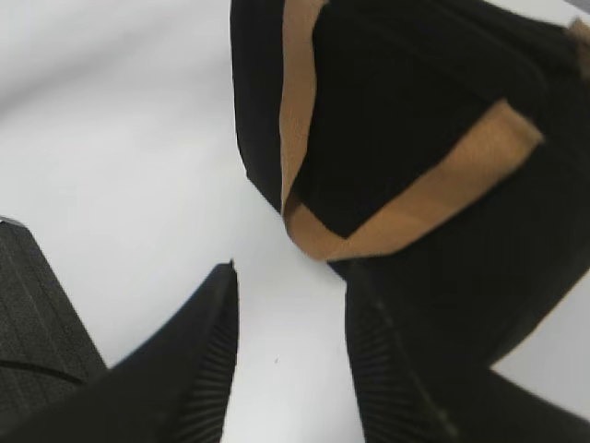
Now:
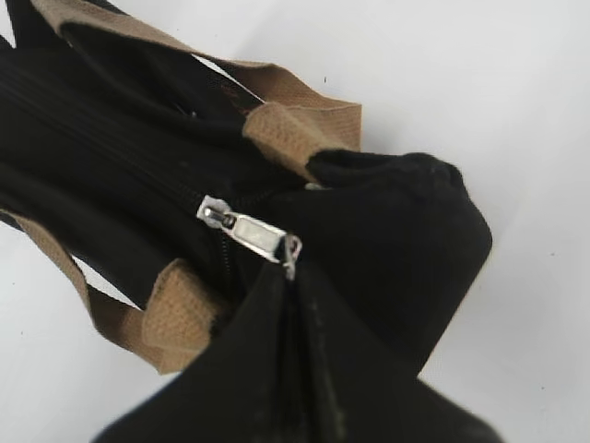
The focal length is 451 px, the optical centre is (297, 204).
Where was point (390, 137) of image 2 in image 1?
hidden
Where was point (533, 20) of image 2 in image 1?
out of view
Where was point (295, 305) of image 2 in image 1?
on the gripper
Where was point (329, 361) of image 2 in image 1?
on the gripper
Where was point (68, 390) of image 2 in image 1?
[182, 276]
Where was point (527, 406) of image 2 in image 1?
out of view
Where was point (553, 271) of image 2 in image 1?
out of view
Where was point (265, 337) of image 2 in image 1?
on the gripper
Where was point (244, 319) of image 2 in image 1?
on the gripper
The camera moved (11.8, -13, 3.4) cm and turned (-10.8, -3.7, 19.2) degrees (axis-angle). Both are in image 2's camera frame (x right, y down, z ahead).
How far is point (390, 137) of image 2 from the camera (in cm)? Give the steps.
In image 1: hidden, so can't triangulate
Depth by eye ≈ 32.2 cm
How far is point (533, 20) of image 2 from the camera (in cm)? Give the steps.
In image 1: out of view, so can't triangulate
Depth by eye ≈ 31.1 cm
